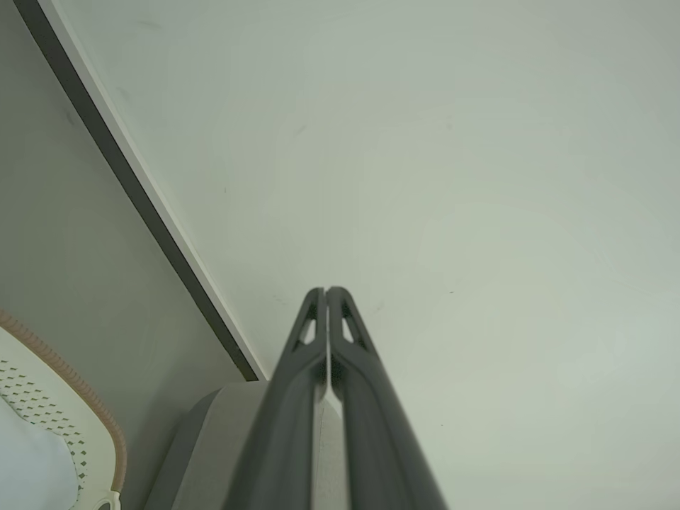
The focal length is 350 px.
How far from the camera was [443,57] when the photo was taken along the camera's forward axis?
0.527 meters

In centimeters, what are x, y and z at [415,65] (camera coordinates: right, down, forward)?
(11.3, -28.5, 53.4)

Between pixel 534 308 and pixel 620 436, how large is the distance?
0.677m

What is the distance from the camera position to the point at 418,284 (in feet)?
2.517

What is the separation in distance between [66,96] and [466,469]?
1552mm

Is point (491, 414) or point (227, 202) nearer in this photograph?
point (227, 202)

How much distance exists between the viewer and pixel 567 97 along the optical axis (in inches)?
21.55

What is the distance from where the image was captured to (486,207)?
0.658m

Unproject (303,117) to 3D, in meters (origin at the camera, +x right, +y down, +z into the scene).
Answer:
(-0.061, -0.228, 0.581)

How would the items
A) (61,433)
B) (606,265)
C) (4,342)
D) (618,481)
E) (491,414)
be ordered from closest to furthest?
(4,342)
(61,433)
(606,265)
(491,414)
(618,481)

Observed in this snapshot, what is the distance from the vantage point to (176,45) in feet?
1.719

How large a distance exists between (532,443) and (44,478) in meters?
1.271

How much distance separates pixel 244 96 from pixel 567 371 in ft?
3.238

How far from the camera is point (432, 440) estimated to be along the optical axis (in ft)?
3.695

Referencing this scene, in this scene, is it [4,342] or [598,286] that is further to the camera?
[598,286]

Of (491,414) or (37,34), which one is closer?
(37,34)

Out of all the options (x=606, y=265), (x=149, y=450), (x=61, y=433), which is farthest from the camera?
(x=606, y=265)

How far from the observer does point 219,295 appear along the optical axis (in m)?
0.807

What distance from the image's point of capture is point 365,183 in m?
0.641

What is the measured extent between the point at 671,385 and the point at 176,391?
4.083 feet

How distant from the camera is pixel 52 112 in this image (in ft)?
1.751

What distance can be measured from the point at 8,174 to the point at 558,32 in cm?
80.1

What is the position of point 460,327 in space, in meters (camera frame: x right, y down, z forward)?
(0.284, 0.173, 0.833)
